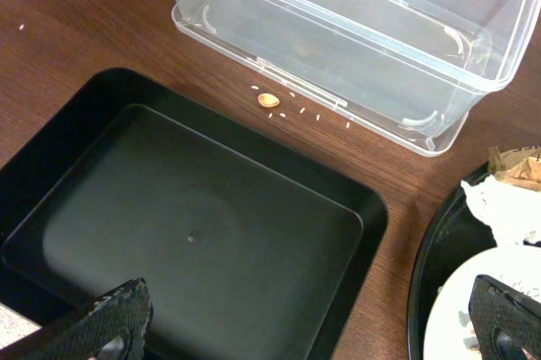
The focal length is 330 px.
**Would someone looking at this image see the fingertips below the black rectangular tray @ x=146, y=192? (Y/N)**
Y

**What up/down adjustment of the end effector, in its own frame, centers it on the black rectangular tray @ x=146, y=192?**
down 6.2 cm

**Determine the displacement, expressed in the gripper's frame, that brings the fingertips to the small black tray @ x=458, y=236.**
right 12.8 cm, down 10.2 cm, forward 16.8 cm

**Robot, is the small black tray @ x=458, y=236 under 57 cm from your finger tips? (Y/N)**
Y

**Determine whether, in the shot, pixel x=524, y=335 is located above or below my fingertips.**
below

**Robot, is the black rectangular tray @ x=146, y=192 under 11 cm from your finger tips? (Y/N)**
N

